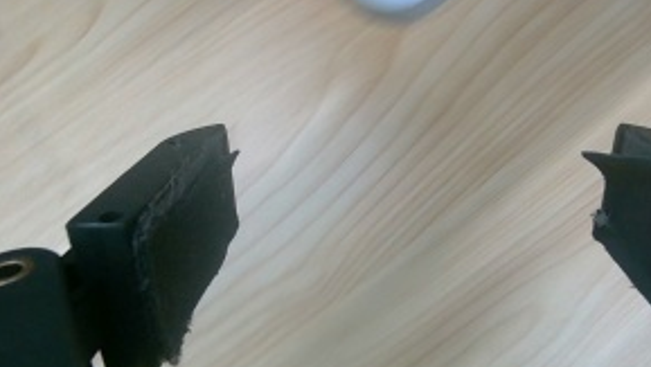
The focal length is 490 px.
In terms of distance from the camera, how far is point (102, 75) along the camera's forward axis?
0.748 feet

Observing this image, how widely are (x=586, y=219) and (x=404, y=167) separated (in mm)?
73

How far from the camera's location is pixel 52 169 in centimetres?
21.8

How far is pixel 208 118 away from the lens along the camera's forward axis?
8.43 inches

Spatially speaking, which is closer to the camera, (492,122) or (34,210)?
(492,122)

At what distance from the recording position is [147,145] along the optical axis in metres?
0.215

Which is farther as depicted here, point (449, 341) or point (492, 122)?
point (492, 122)

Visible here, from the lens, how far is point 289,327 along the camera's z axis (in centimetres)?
18.4

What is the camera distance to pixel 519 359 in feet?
0.547

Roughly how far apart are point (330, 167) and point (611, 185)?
0.123 meters

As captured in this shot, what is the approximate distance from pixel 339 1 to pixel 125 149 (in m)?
0.113

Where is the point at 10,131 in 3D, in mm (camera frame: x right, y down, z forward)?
(-135, -23, 227)

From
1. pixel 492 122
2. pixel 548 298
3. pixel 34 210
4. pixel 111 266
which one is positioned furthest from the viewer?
pixel 34 210

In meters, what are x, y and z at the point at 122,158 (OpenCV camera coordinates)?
(-0.083, -0.011, 0.215)

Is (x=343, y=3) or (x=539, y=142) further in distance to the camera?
(x=343, y=3)

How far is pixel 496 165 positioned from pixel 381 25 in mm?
81

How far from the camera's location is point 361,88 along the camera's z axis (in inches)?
8.14

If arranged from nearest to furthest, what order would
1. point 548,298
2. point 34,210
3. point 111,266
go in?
point 111,266, point 548,298, point 34,210

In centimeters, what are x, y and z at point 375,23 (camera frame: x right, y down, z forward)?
(2.2, -7.1, 21.5)

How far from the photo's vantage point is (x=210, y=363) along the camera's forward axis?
185 mm

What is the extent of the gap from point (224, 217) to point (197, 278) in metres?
0.015

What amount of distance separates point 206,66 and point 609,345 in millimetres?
196

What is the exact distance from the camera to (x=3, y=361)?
0.058 metres
